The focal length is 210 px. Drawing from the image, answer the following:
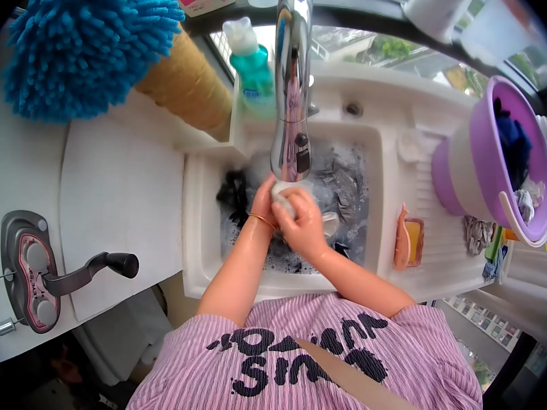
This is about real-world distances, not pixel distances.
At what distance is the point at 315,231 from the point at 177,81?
0.342 m

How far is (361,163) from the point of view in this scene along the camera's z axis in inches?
21.87

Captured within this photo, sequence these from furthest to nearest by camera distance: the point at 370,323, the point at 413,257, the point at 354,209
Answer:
the point at 354,209, the point at 413,257, the point at 370,323

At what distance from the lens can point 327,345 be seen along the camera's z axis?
0.776ft

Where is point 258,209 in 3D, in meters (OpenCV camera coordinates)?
(-0.033, 0.011, 0.465)

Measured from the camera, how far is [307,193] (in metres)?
0.398

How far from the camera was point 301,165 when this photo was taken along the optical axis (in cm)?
22.4

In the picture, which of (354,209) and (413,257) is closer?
(413,257)

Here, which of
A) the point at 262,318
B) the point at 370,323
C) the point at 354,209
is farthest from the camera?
the point at 354,209

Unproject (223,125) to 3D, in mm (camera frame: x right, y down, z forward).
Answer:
(-116, -183, 450)

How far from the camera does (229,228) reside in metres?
0.607

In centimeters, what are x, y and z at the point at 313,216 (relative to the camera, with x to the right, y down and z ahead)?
(7.2, 2.0, 37.2)

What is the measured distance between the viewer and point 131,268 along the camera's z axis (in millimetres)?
211

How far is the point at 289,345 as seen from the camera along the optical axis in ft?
0.731

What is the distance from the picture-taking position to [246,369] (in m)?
0.185

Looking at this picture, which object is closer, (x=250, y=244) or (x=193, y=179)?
(x=250, y=244)

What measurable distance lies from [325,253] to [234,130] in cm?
32.3

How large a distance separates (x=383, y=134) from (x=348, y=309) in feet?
1.372

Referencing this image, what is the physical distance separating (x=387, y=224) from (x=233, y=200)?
41.5cm

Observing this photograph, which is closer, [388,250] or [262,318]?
[262,318]

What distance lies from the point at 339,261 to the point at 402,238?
20.3cm

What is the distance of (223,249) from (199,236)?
0.380ft

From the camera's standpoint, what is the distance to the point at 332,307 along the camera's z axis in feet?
1.050
